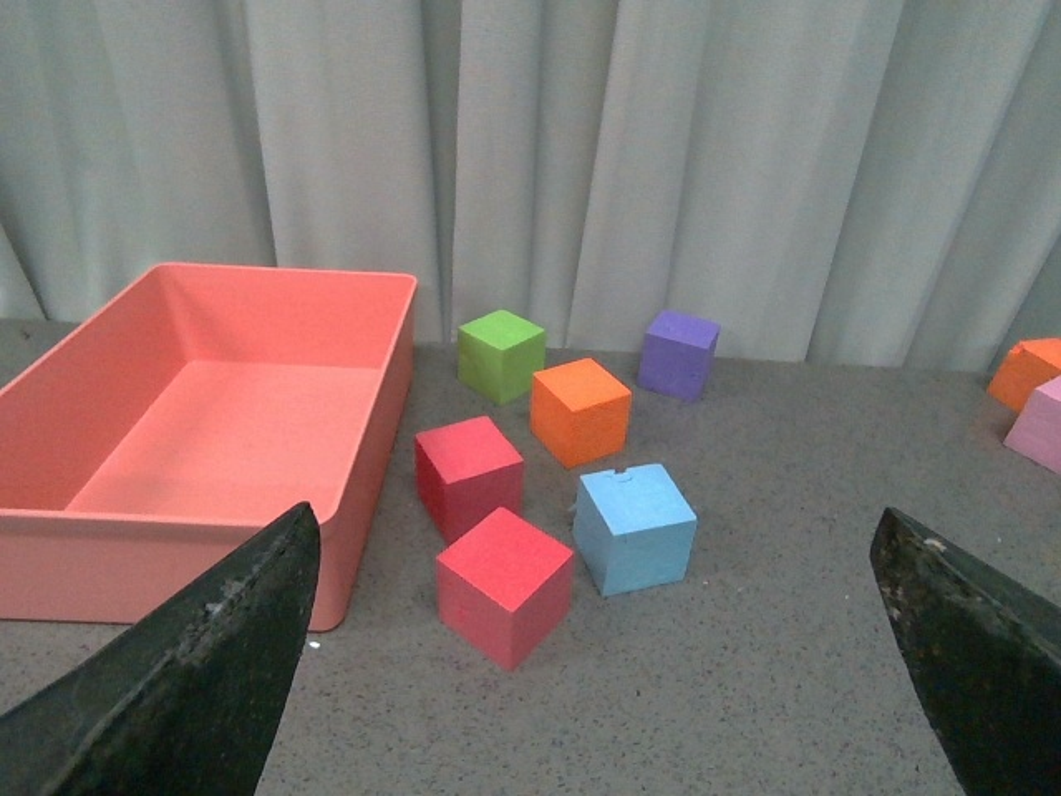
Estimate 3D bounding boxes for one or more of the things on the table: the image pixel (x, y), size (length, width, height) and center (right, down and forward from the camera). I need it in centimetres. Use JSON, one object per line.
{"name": "pink cube", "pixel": [504, 586], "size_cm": [6.2, 5.9, 5.8], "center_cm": [-1.5, 12.0, 40.2]}
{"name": "light blue cube", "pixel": [634, 528], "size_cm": [6.5, 6.0, 5.8], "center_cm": [6.6, 9.3, 45.2]}

